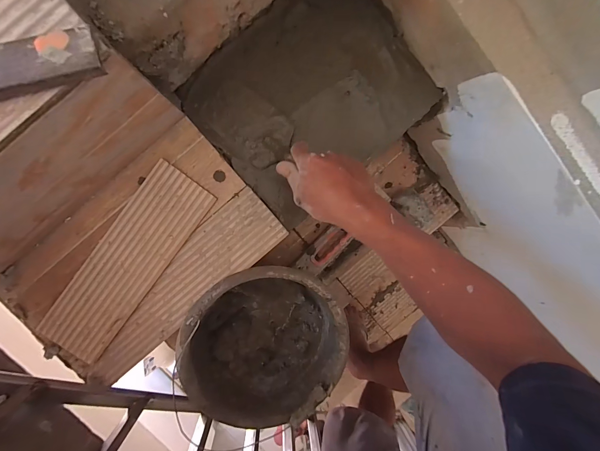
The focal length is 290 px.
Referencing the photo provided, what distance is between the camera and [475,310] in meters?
0.29

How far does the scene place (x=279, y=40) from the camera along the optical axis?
1.489 feet

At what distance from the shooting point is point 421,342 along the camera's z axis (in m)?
0.51

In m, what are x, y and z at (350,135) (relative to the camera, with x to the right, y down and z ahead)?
(0.081, -0.143, 0.468)

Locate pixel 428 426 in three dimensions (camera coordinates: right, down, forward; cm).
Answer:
(20.9, 32.7, 47.8)

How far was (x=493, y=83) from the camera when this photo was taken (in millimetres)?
382

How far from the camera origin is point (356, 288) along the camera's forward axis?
71.8 cm

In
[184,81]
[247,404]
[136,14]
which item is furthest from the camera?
[247,404]

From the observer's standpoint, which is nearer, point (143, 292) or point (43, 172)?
point (43, 172)

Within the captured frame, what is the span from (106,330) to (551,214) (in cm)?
71.8

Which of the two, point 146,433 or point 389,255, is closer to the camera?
point 389,255

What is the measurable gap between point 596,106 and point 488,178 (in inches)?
7.85

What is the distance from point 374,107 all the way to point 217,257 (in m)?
0.34

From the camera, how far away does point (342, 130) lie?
1.530ft

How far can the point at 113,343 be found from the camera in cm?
45.8

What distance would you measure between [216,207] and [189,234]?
0.190 feet

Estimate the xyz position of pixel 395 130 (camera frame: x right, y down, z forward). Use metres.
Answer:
(0.153, -0.152, 0.472)

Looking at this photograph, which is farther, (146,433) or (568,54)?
(146,433)

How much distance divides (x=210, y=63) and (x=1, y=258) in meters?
0.40

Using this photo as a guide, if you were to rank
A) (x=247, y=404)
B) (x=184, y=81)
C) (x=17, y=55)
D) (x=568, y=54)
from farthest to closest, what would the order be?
(x=247, y=404), (x=184, y=81), (x=568, y=54), (x=17, y=55)

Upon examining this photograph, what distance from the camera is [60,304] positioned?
0.45 meters

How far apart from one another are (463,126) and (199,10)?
16.67 inches

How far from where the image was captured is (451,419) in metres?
0.45
